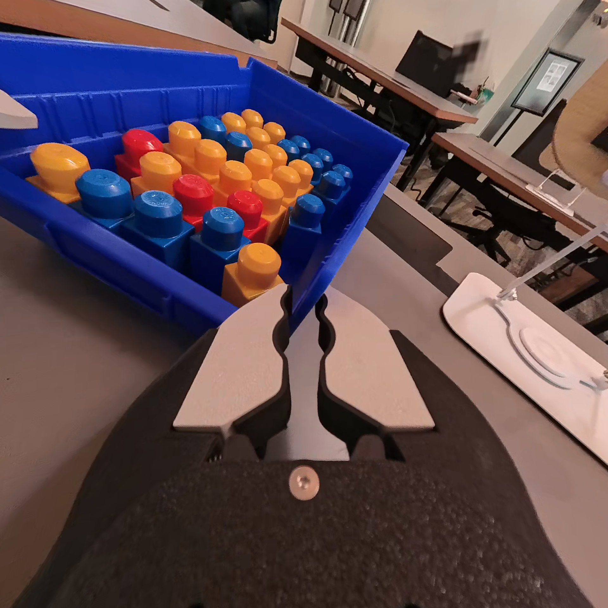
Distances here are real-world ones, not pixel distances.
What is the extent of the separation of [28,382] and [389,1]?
5.543m

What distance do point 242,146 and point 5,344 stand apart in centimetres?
22.9

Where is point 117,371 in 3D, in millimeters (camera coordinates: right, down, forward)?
(-108, 39, 147)

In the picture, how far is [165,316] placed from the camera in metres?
0.145

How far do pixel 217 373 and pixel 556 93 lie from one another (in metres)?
2.821

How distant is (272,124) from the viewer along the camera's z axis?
29.7 cm

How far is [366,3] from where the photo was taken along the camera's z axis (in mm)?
3603

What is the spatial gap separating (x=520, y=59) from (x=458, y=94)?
880 mm

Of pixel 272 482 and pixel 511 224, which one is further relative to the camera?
pixel 511 224

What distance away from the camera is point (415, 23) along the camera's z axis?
11.209 ft

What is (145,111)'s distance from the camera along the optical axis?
21.3cm

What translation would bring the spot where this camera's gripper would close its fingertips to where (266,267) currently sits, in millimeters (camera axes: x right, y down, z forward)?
(-23, -13, 10)

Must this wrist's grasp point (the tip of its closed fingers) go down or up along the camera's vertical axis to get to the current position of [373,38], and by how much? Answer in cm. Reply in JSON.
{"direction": "up", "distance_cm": 394.7}

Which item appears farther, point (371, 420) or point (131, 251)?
point (131, 251)

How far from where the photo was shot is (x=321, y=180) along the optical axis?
0.263 metres

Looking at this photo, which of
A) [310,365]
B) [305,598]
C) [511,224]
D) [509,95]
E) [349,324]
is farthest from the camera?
[509,95]

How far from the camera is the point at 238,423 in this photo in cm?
6.4

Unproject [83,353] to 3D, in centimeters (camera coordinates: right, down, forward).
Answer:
(-12.7, 2.9, 14.7)

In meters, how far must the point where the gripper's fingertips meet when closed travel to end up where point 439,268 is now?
0.281

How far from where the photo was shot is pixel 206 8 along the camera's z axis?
98.11 inches

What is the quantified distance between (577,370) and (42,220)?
0.491 meters

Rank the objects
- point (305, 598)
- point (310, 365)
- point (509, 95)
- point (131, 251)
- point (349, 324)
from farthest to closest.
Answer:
1. point (509, 95)
2. point (310, 365)
3. point (131, 251)
4. point (349, 324)
5. point (305, 598)

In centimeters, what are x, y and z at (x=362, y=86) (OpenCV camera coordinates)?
(34.6, -128.2, 150.4)

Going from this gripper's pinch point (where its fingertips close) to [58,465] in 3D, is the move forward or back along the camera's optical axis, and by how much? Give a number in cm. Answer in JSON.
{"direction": "back", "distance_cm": 2.8}

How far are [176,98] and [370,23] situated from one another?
5.388 m

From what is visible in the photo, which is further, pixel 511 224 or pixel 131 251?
pixel 511 224

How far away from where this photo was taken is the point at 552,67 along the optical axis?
1.671 metres
